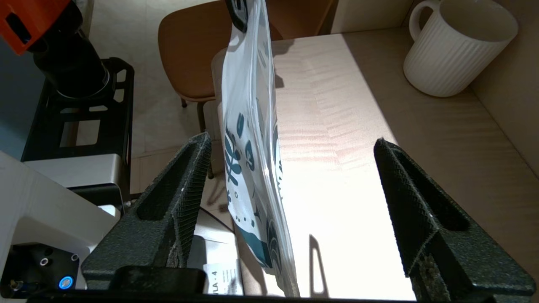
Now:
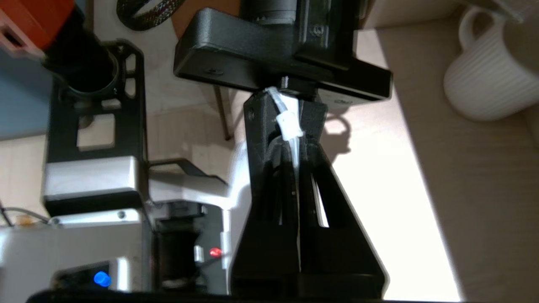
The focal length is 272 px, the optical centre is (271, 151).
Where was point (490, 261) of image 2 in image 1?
[471, 213]
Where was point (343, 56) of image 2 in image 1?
moved
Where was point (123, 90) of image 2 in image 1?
[112, 98]
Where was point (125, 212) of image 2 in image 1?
[103, 207]
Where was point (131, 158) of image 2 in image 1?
[114, 156]
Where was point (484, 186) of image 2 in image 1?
[454, 149]
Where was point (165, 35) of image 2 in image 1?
[153, 84]
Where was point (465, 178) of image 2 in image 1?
[436, 143]
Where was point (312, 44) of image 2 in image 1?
moved
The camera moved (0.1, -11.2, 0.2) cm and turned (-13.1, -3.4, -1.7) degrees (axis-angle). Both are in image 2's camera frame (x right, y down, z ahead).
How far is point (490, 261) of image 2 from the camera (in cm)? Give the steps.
Same point in image 1: (471, 213)
Lens distortion: small
Without the rotation = (471, 213) rotated by (13.1, 3.4, 1.7) degrees = (490, 157)
Disparity in y = 157 - 261 = -104 px
Pixels from centre = 157 - 151 = 6 px
Depth = (focal length * move down - pixels from centre * move ahead) / disparity = (272 * (-11.2) - 6 * 0.2) / (-104) = (-3046.4 - 1.2) / (-104) = -3047.6 / (-104) = 29.3 cm
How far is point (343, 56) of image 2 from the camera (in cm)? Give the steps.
Same point in image 1: it moved, so can't triangulate
Depth: about 12.6 cm
